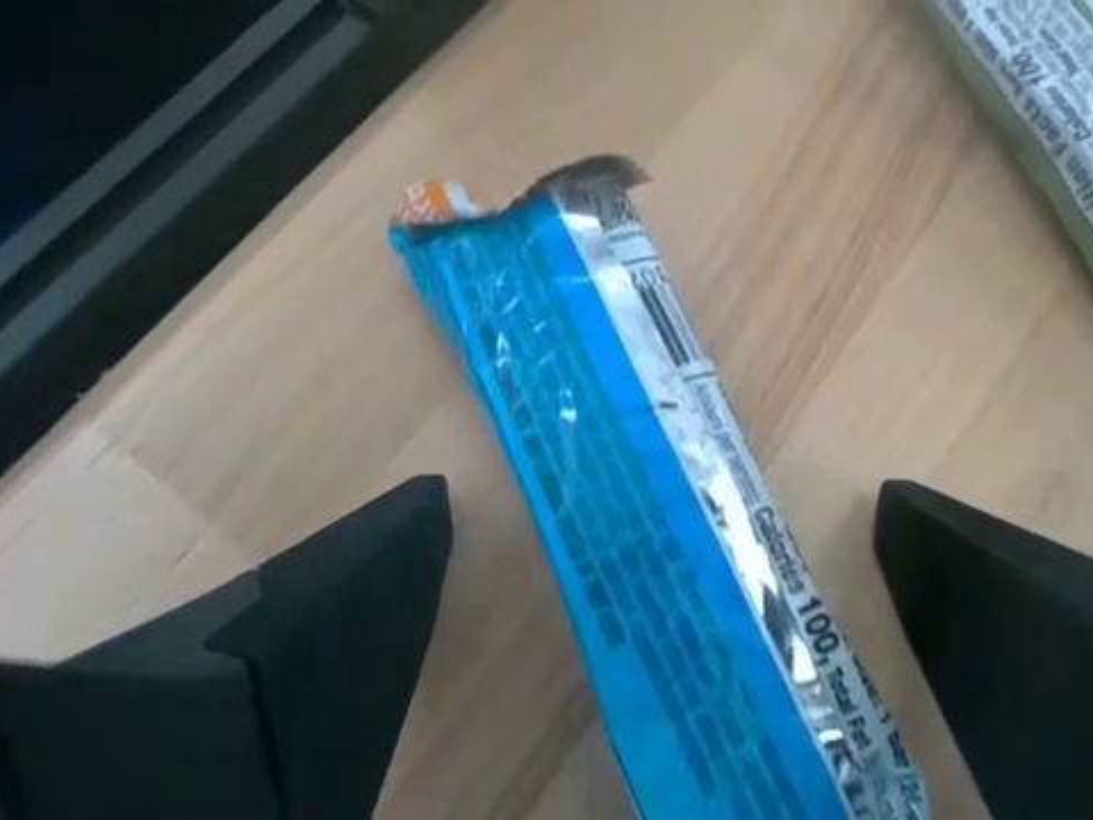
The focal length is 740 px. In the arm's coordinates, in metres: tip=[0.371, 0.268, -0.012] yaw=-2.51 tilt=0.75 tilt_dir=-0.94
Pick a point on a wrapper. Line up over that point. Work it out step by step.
Wrapper: pixel (750, 725)
Where the gripper would land: (667, 537)
Error right in the picture ≈ 0.006 m
Error up in the picture ≈ -0.026 m
Picture right, in the arm's axes = (cos(yaw), sin(yaw)) = (cos(-2.51), sin(-2.51)) = (-0.807, -0.590)
Picture up, in the arm's axes = (-sin(yaw), cos(yaw)) = (0.590, -0.807)
Move = error right · picture right + error up · picture up = 0.006 · (-0.807, -0.590) + (-0.026) · (0.590, -0.807) = (-0.020, 0.017) m
Goal = tip + move = (0.371, 0.268) + (-0.020, 0.017) = (0.351, 0.285) m
Distance to move = √((-0.020)² + 0.017²) = 0.026 m
Lined up before moving (within 0.02 m)? 0.026 ≥ 0.02, so no
